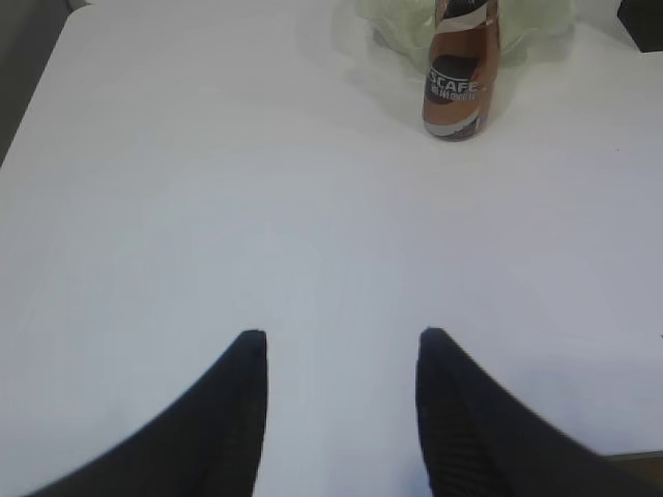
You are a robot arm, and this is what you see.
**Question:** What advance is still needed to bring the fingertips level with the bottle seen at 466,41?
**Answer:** 12.4 inches more.

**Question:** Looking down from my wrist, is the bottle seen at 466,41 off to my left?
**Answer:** no

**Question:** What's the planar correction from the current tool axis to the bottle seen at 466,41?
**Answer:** You'd move 3.9 inches right and 2.7 inches up.

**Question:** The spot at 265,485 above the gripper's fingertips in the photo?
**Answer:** No.

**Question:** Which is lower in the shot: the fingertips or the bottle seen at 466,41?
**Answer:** In the shot, the fingertips appear lower than the bottle seen at 466,41.

